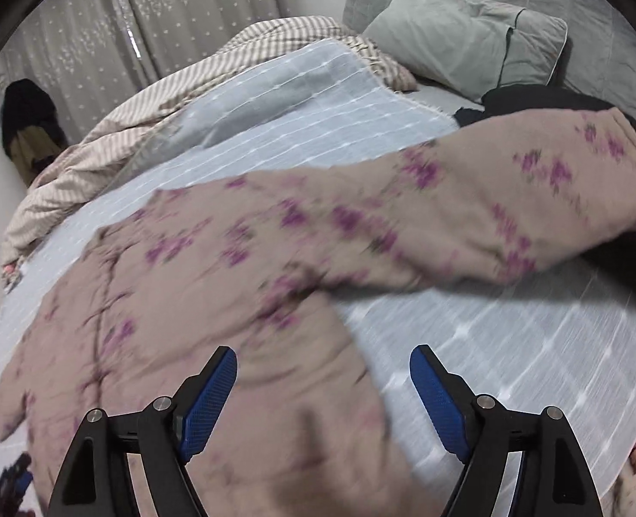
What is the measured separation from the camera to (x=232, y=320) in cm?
22.8

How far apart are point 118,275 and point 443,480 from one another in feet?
1.530

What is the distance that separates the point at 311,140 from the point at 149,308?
0.416 metres

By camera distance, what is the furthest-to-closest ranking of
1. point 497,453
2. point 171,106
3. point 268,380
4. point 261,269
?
point 171,106 → point 261,269 → point 268,380 → point 497,453

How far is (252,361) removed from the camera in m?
0.199

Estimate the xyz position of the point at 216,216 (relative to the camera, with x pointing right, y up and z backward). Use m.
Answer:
(-0.132, 0.056, -0.327)

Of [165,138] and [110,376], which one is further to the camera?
[165,138]

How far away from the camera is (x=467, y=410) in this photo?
0.205 feet

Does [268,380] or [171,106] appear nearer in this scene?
[268,380]

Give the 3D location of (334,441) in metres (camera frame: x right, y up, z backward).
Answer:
(0.011, -0.125, -0.149)

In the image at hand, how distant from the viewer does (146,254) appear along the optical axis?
1.083ft

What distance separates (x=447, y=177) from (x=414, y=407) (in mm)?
227

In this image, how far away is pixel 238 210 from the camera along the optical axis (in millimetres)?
318

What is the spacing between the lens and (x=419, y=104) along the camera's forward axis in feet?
1.709

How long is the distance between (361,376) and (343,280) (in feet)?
0.291

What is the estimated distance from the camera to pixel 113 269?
1.080ft

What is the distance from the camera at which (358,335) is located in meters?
0.235
